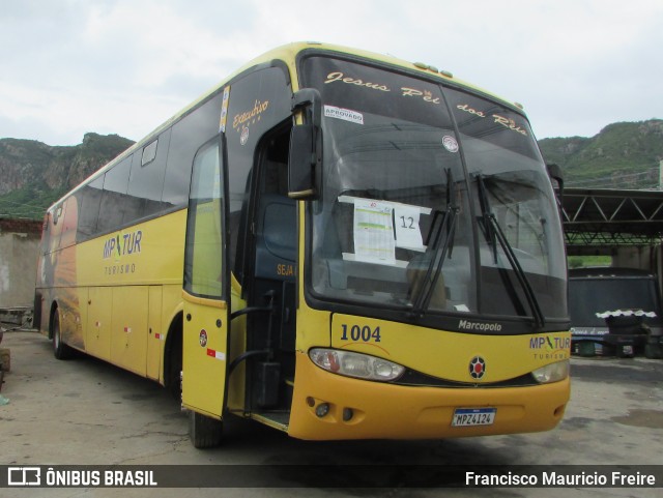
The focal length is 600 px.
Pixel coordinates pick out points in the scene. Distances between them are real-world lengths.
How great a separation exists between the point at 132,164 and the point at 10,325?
14.0m

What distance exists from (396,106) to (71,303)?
902 cm

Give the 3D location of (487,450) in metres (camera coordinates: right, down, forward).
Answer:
(1.54, 2.00, 5.95)

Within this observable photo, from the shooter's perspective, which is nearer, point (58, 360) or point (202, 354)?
point (202, 354)

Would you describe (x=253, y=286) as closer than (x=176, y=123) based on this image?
Yes

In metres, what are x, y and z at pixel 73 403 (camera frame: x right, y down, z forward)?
(-3.48, 2.08, 8.10)

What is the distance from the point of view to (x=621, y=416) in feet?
25.7

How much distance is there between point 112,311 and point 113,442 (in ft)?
10.5

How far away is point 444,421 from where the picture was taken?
4.15 metres

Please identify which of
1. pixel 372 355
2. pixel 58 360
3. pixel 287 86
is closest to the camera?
pixel 372 355

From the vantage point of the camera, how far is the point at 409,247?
4234mm

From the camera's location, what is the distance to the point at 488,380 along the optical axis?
429 cm

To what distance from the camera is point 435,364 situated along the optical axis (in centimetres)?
410

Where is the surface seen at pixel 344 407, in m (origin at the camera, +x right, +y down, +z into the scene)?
(0.08, 1.03, 3.91)

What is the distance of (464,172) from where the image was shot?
15.2 feet

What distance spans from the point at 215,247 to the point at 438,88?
7.68ft

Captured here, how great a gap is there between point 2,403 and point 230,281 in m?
4.87

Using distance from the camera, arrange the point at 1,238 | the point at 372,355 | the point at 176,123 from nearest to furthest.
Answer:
the point at 372,355
the point at 176,123
the point at 1,238

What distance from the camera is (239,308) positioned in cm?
501

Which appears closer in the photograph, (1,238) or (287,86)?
(287,86)

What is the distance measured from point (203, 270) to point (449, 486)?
9.10ft

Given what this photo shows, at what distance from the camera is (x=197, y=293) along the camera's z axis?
550 centimetres

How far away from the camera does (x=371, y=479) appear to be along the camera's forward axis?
193 inches
